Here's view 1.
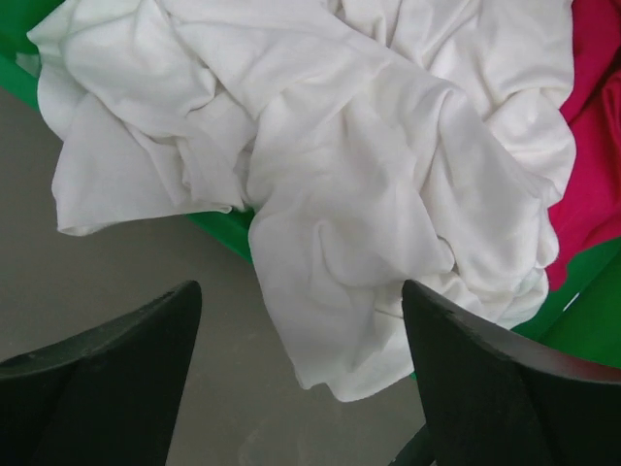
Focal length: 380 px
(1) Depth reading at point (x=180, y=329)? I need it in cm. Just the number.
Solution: 12.4
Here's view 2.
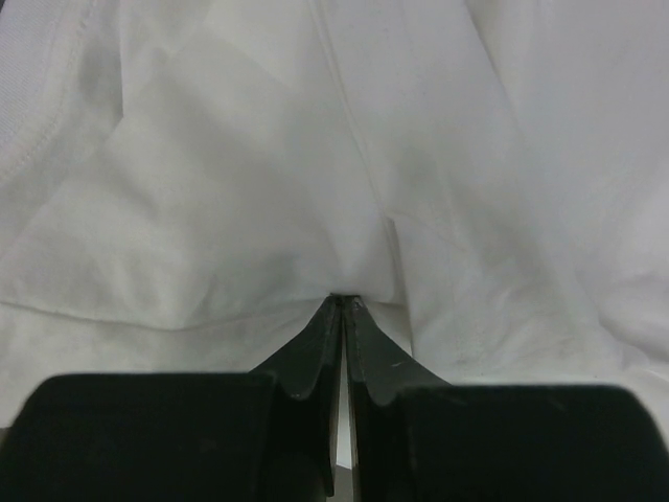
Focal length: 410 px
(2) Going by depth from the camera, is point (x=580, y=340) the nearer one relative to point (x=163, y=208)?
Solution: no
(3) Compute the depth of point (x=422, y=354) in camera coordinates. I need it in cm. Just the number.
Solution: 15.0
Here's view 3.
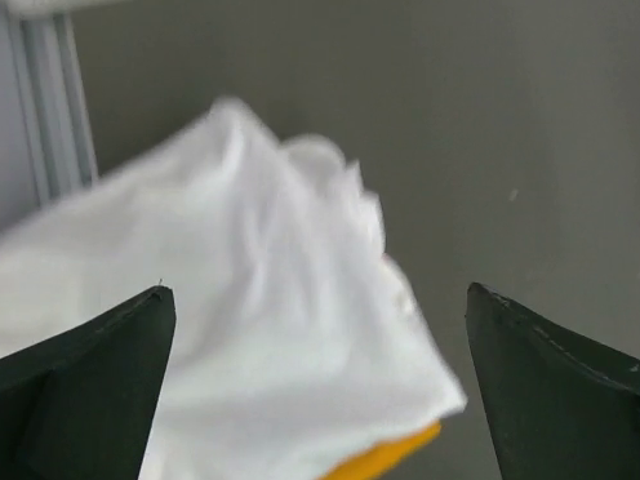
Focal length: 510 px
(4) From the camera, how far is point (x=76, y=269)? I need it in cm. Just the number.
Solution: 27.2
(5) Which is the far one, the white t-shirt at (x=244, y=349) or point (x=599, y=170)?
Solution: point (x=599, y=170)
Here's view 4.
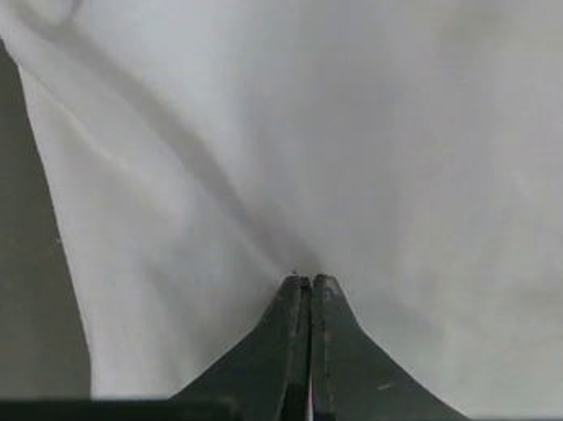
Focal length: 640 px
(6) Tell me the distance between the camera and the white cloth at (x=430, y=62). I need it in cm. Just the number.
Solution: 15.0
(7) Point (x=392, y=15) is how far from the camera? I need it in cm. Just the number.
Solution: 14.5
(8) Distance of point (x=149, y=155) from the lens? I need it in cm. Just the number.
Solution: 14.3
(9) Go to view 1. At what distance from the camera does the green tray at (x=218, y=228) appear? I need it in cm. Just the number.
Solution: 17.0
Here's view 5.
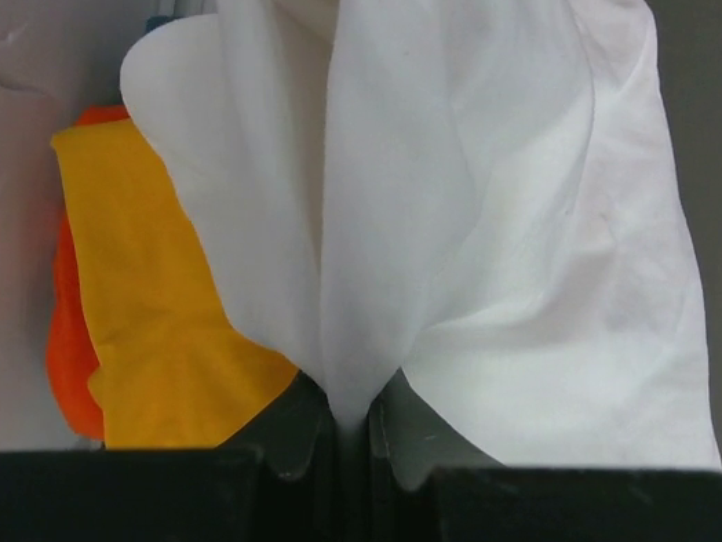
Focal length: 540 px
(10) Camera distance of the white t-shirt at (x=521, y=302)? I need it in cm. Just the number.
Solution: 18.3
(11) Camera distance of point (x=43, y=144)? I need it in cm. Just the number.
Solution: 27.2
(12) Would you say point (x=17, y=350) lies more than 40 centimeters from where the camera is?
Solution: no
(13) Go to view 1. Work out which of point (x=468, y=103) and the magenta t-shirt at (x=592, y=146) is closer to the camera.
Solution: point (x=468, y=103)
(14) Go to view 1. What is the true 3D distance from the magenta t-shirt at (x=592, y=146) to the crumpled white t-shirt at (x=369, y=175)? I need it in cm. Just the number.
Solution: 13.5
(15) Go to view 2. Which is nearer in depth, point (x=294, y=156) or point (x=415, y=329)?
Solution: point (x=294, y=156)
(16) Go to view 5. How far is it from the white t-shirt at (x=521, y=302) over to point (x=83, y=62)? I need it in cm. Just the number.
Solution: 25.6
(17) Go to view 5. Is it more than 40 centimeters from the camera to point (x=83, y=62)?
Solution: no
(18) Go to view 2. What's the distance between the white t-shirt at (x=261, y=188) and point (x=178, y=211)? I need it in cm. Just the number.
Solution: 2.8
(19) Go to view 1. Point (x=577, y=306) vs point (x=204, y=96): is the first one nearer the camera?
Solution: no
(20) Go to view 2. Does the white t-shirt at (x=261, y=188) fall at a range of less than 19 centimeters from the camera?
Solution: yes
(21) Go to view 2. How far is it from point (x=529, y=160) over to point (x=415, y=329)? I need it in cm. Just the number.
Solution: 6.8
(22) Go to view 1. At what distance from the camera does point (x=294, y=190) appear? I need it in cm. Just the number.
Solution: 15.5
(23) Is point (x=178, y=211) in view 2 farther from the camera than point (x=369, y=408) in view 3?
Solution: no
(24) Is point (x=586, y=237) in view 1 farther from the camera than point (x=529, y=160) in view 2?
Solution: yes
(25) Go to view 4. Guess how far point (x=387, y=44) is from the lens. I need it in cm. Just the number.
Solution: 14.7
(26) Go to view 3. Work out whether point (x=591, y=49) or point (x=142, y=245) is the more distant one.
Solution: point (x=591, y=49)
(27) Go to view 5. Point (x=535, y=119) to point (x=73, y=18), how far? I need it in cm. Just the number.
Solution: 23.7
